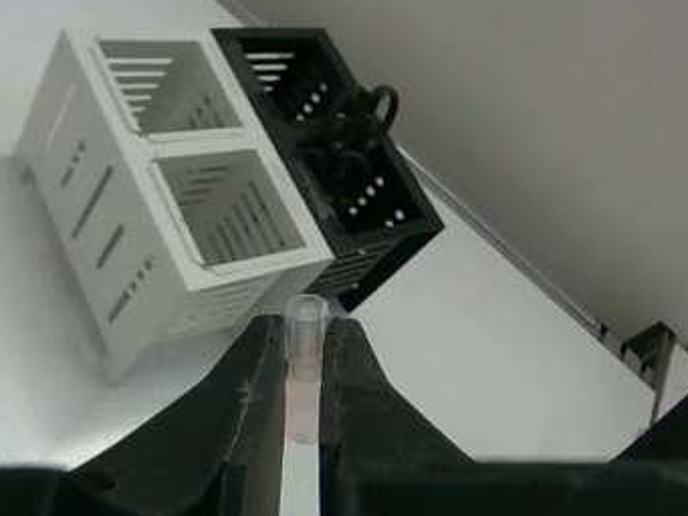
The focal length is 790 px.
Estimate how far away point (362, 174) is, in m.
0.553
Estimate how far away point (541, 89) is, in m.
0.760
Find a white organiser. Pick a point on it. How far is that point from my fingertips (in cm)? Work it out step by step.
Where the fingertips would meet: pixel (303, 335), depth: about 14.9 cm
White organiser: pixel (164, 228), depth: about 42.7 cm
Ahead = object depth - fingertip depth = 42.7 - 14.9 = 27.8 cm
Right of the fingertips: about -8.6 cm
Down from the fingertips: about -2.7 cm
Distance = sqrt(ahead^2 + right^2 + down^2) = sqrt(27.8^2 + (-8.6)^2 + (-2.7)^2) = 29.2 cm
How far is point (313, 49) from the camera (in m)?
0.597
